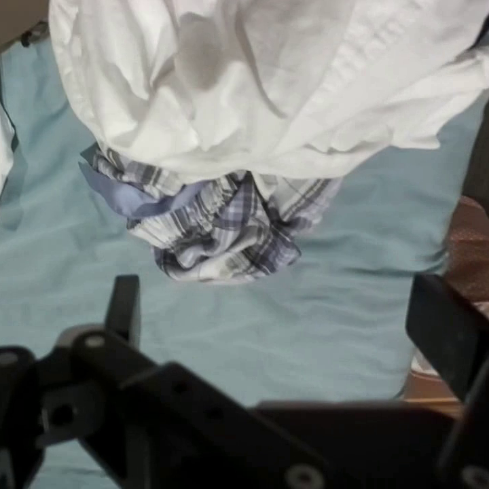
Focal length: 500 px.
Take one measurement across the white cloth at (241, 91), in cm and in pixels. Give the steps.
True span ≈ 33.9 cm
Edge pixels: (66, 91), (481, 91)
Span in the image = 481 − 66 = 415 px
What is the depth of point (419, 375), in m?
1.506
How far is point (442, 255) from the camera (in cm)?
63.6
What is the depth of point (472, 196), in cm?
154.8
